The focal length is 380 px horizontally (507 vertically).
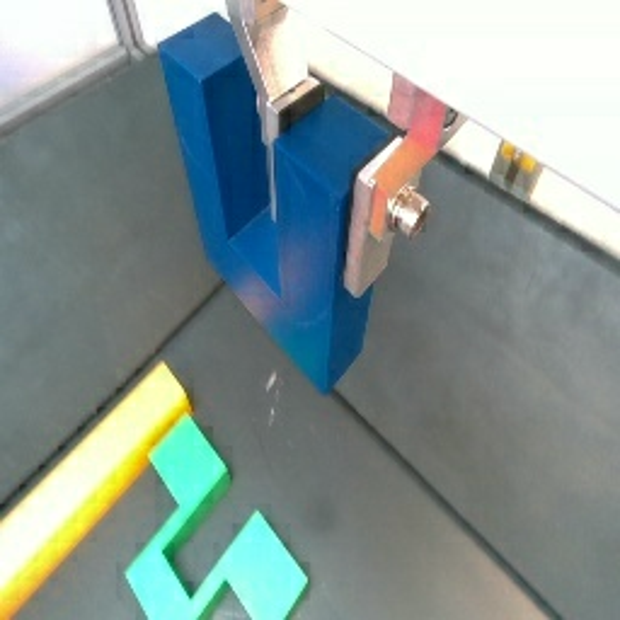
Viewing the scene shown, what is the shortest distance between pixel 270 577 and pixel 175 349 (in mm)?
219

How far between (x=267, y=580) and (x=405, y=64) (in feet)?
0.998

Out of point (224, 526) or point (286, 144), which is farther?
point (224, 526)

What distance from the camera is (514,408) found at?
0.322 metres

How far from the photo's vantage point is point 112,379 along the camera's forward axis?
40.3 centimetres

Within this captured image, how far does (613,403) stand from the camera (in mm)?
292

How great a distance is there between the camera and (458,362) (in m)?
0.343

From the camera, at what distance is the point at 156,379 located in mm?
376

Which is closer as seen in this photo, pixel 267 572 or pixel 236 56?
pixel 236 56

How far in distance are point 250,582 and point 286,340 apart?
181 mm

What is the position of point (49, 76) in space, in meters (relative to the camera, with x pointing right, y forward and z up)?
(-0.418, 0.620, 0.293)

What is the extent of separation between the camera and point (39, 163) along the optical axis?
1.181 ft

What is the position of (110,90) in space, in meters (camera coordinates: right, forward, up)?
(-0.200, 0.391, 0.173)

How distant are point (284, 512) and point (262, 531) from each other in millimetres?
39

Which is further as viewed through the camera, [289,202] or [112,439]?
[112,439]

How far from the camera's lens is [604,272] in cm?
29.6

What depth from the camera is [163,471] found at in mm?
342

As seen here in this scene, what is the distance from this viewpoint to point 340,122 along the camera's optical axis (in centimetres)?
13.9

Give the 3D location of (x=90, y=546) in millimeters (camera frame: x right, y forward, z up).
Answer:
(-192, 341, -159)

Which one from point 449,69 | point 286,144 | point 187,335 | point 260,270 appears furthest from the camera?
point 187,335

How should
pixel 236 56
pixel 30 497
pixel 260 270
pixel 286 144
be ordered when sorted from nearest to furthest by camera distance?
pixel 286 144 → pixel 236 56 → pixel 260 270 → pixel 30 497

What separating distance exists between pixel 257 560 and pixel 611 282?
327 mm

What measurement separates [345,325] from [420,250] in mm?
203
